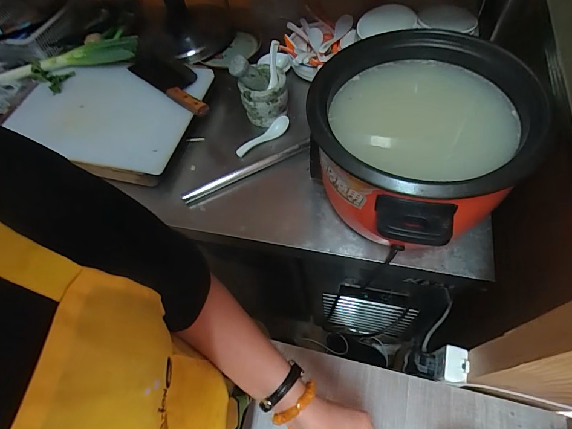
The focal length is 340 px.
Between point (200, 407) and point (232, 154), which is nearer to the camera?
point (200, 407)

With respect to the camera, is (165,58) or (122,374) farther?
(165,58)

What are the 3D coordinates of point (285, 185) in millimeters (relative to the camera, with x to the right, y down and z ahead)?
(-2, -63, 736)

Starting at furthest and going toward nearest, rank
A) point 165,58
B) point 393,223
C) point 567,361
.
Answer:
point 165,58 → point 393,223 → point 567,361

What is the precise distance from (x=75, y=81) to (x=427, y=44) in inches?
33.26

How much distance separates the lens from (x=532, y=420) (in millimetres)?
501

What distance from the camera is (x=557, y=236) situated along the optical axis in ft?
2.050

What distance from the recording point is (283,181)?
740 millimetres

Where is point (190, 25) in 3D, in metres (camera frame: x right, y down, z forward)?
(-0.282, -0.562, 1.020)

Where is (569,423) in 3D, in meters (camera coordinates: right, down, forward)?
(0.397, 0.293, 0.482)

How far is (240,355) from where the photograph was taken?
14.94 inches

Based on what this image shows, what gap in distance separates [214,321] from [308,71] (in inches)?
25.60

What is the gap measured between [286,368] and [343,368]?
0.220 m

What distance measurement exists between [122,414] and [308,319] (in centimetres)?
116.8

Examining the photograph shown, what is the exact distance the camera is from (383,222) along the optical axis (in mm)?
449

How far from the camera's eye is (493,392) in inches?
20.73

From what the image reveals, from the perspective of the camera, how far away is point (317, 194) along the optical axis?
0.710 m

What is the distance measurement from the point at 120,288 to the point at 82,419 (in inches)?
3.31

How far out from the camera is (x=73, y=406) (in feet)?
0.685

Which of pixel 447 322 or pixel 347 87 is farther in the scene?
pixel 447 322

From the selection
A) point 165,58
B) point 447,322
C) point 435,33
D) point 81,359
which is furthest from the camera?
point 165,58

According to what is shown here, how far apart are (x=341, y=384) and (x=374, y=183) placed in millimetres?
341

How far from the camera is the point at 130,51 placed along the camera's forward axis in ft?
2.773
